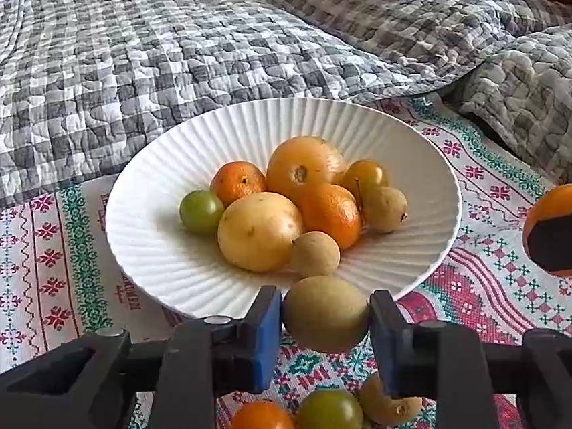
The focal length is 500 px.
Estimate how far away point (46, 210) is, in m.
0.330
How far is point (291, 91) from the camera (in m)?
0.401
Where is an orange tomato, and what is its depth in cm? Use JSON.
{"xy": [564, 200], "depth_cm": 16.0}
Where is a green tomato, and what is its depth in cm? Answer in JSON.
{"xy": [199, 209], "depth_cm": 28.8}
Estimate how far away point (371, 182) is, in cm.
29.8
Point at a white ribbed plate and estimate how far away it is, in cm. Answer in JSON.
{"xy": [180, 270], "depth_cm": 26.1}
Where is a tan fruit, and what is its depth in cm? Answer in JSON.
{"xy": [259, 230], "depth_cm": 26.8}
